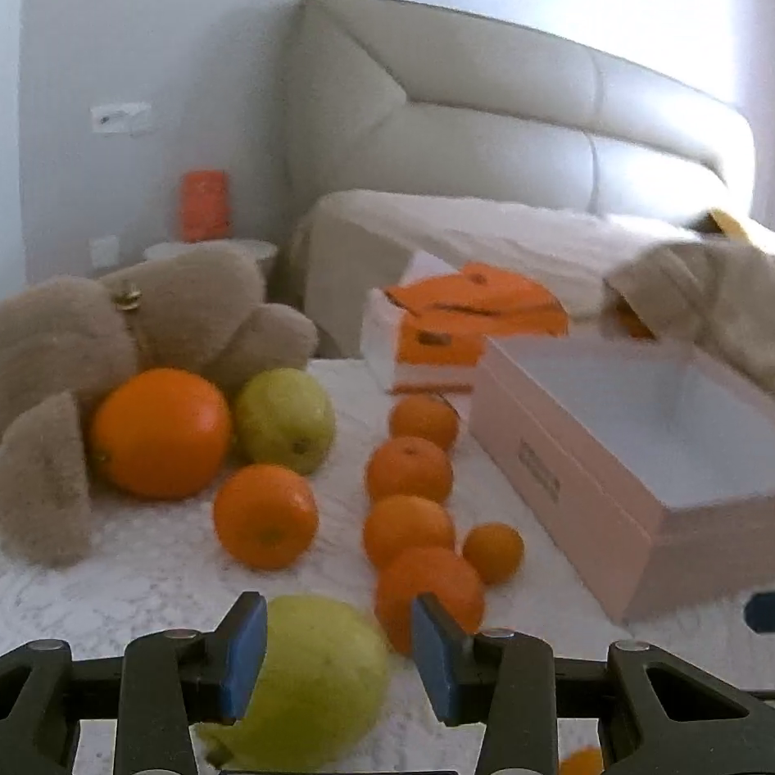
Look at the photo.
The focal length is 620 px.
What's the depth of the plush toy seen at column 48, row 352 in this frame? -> Around 0.299 metres
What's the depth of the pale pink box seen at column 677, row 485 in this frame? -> Around 0.373 metres
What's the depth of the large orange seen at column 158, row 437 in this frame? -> Around 0.300 metres
